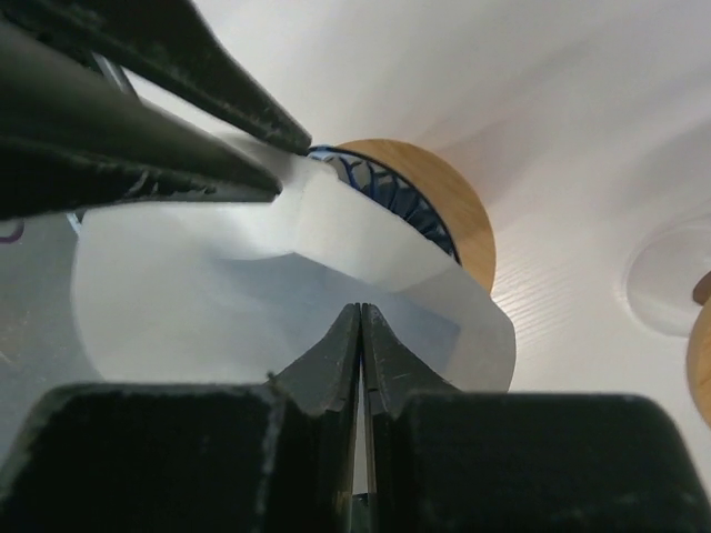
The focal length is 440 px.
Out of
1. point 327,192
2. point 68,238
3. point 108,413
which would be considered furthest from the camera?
point 68,238

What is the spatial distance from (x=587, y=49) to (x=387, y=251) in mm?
263

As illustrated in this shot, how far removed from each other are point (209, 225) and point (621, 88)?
30.4 cm

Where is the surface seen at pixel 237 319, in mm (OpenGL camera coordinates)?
(-41, -17, -145)

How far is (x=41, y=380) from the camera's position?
0.47m

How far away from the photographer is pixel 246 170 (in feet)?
0.32

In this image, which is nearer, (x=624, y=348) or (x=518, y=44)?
(x=518, y=44)

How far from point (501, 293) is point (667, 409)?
0.15 m

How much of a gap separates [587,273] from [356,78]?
0.766ft

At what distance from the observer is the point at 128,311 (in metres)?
0.13

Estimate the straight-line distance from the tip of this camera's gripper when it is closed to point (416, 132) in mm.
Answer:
229

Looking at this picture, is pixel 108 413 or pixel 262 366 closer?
pixel 108 413

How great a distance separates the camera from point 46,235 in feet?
1.44

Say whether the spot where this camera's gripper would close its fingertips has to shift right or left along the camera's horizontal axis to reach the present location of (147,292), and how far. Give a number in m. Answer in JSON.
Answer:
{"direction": "left", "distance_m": 0.065}

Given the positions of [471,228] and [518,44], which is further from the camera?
[518,44]

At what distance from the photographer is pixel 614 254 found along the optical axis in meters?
0.32

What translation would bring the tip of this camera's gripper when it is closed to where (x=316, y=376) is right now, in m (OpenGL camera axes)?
(-0.008, -0.005, 0.062)

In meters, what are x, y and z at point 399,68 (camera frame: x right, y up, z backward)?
(0.030, 0.154, -0.331)

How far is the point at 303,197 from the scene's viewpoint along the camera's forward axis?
13.0 cm

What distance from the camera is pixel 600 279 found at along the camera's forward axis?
1.070 feet

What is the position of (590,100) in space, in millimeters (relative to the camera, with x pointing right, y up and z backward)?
(163, 120, -305)

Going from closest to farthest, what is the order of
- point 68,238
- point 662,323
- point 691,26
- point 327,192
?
1. point 327,192
2. point 691,26
3. point 662,323
4. point 68,238

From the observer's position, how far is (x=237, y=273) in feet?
0.47

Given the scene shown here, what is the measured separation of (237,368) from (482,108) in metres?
0.27

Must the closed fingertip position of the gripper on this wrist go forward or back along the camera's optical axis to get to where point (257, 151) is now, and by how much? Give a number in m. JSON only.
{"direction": "back", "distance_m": 0.025}

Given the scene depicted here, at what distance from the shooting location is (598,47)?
298mm

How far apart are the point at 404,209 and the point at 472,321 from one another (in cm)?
4.9
